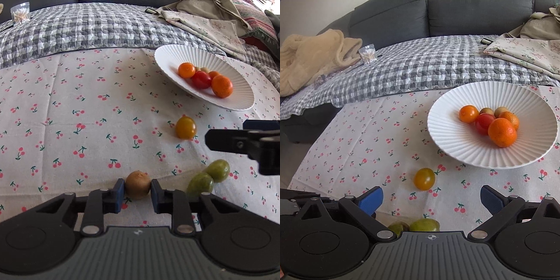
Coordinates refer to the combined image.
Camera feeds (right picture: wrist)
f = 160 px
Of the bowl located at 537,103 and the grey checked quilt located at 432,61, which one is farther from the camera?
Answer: the grey checked quilt
